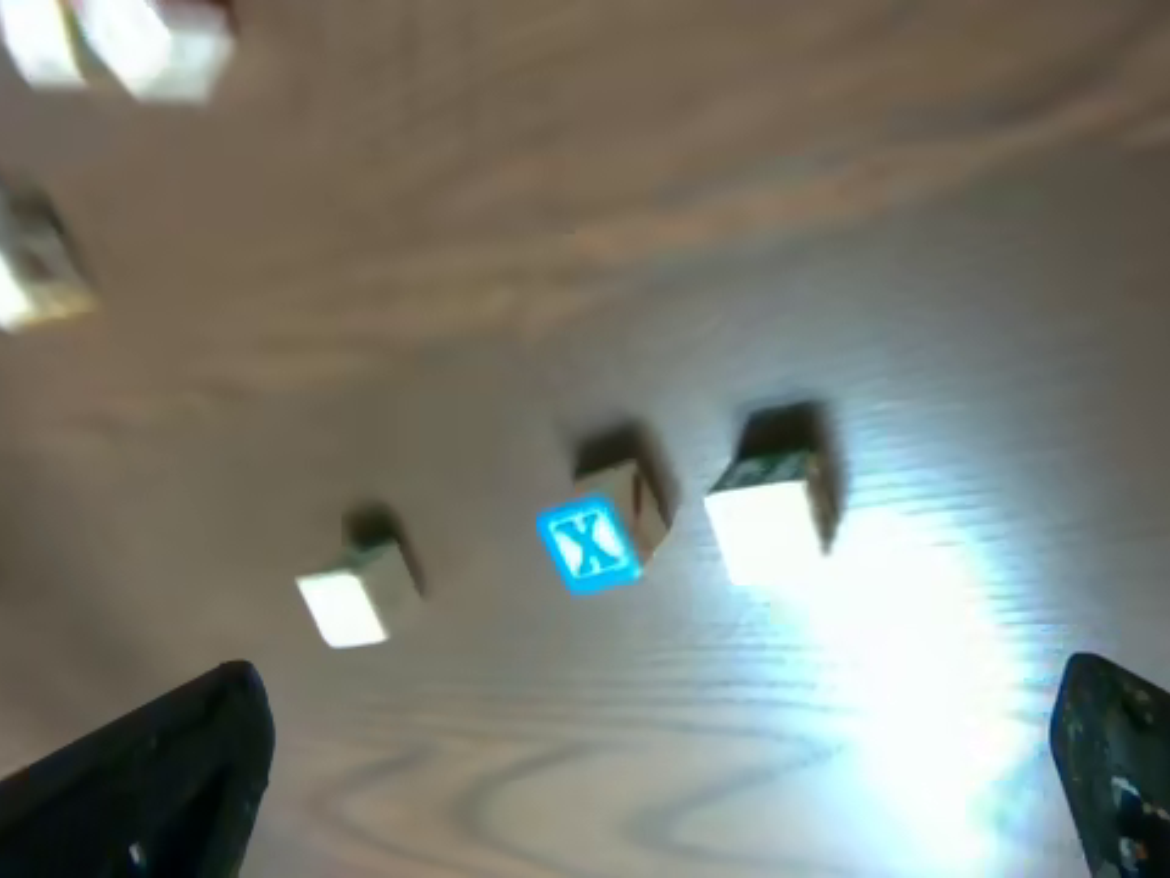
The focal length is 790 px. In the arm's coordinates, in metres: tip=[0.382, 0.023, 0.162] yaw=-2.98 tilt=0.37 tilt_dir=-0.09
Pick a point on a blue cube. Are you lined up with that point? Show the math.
Blue cube: at (591, 547)
Where the gripper would land: (845, 378)
Error right in the image ≈ -0.073 m
Error up in the image ≈ -0.057 m
Image right, in the arm's axes = (cos(yaw), sin(yaw)) = (cos(-2.98), sin(-2.98)) = (-0.987, -0.161)
Image up, in the arm's axes = (-sin(yaw), cos(yaw)) = (0.161, -0.987)
Move = error right * image right + error up * image up = -0.073 * (-0.987, -0.161) + (-0.057) * (0.161, -0.987) = (0.063, 0.068) m
Goal = tip + move = (0.382, 0.023) + (0.063, 0.068) = (0.445, 0.091) m
Distance to move = sqrt(0.063^2 + 0.068^2) = 0.093 m
Lined up (within 0.02 m)? 0.093 >= 0.02, so no
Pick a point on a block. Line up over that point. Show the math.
Block: at (364, 596)
Where the gripper would land: (845, 378)
Error right in the image ≈ -0.177 m
Error up in the image ≈ -0.101 m
Image right, in the arm's axes = (cos(yaw), sin(yaw)) = (cos(-2.98), sin(-2.98)) = (-0.987, -0.161)
Image up, in the arm's axes = (-sin(yaw), cos(yaw)) = (0.161, -0.987)
Move = error right * image right + error up * image up = -0.177 * (-0.987, -0.161) + (-0.101) * (0.161, -0.987) = (0.158, 0.128) m
Goal = tip + move = (0.382, 0.023) + (0.158, 0.128) = (0.540, 0.151) m
Distance to move = sqrt(0.158^2 + 0.128^2) = 0.203 m
Already lined up (within 0.02 m)? 0.203 >= 0.02, so no
